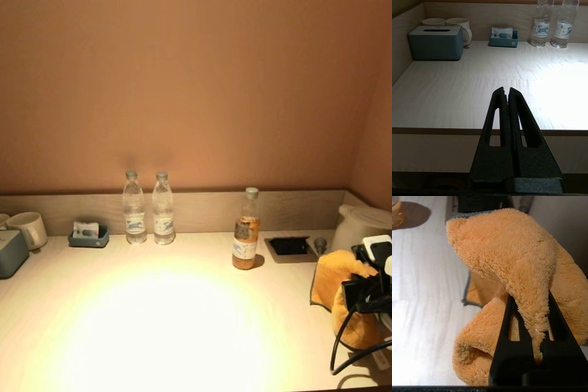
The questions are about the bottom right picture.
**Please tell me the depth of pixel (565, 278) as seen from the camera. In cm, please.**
12.4 cm

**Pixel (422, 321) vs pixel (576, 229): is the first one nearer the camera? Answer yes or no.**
no

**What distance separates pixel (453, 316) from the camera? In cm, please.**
23.9 cm

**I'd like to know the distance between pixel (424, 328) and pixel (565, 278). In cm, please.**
17.8 cm

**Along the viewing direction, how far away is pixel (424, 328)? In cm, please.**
22.8 cm

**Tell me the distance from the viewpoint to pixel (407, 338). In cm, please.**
22.0 cm

